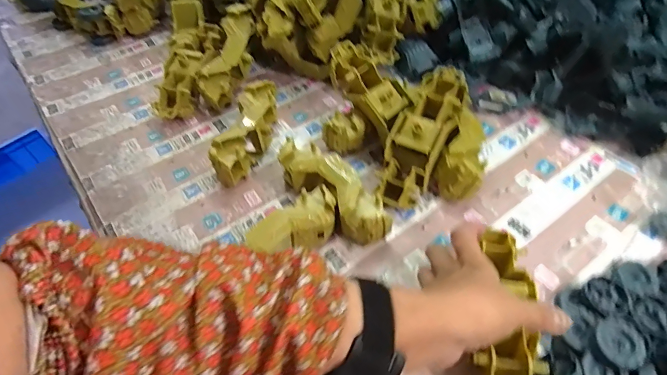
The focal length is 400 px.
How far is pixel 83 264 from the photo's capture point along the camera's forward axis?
0.720ft

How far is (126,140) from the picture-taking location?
0.590 metres

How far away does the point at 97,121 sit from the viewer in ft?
2.035

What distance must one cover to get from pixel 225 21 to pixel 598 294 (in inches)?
24.03

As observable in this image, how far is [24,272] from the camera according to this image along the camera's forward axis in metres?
0.211

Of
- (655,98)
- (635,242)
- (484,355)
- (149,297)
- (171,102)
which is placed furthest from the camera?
(171,102)

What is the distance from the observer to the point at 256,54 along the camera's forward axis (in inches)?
25.94

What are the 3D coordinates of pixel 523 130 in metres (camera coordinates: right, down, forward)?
(0.266, -0.080, 0.565)

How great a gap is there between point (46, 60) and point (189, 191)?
0.469m

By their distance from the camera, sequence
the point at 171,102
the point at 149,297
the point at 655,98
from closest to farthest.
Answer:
the point at 149,297, the point at 655,98, the point at 171,102

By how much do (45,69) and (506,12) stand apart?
2.596 ft

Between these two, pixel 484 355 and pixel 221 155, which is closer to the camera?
pixel 484 355

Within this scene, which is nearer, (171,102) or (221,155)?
(221,155)

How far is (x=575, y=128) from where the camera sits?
1.773ft

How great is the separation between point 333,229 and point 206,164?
207mm

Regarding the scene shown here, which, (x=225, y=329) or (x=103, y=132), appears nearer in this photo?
(x=225, y=329)

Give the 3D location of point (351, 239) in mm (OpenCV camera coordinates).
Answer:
(20, 57, 448)

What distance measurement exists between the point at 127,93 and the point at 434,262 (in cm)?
57.6

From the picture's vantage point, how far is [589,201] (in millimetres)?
480

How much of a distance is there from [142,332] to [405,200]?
0.322m

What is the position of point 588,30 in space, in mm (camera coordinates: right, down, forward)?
(319, -196, 505)

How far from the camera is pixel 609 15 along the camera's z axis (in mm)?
524

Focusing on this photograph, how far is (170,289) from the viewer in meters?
0.226
